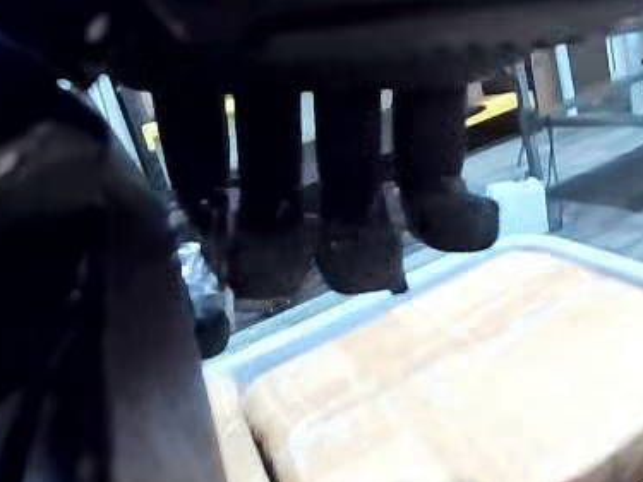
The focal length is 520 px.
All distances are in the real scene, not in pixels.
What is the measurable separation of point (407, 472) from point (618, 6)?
0.213 metres

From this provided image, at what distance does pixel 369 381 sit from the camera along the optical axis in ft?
0.935

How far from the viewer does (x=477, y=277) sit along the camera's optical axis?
0.341 m

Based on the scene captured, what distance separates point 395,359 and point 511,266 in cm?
10.3

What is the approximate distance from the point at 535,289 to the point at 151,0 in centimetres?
30.5

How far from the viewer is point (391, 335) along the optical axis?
311mm

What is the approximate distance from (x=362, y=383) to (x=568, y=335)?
0.104 m

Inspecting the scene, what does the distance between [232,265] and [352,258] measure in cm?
2.2

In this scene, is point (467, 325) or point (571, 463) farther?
point (467, 325)

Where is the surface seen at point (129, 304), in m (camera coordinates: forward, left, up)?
(0.064, 0.024, -0.008)

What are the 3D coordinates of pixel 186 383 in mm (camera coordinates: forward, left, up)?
(73, 19, -20)

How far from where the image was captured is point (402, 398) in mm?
270

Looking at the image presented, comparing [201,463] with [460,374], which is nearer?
[201,463]

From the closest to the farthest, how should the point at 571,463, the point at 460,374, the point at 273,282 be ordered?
1. the point at 273,282
2. the point at 571,463
3. the point at 460,374

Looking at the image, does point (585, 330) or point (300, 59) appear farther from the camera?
point (585, 330)

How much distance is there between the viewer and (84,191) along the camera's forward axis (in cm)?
6.1

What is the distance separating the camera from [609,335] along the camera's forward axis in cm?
27.2

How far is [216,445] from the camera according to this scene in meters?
0.079

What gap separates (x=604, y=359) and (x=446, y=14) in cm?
24.4

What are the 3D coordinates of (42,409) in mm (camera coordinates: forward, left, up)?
(59, 32, -19)

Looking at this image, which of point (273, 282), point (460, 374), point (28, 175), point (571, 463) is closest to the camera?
point (28, 175)

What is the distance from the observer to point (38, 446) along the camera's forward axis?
0.058 metres

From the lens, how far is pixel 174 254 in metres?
0.077
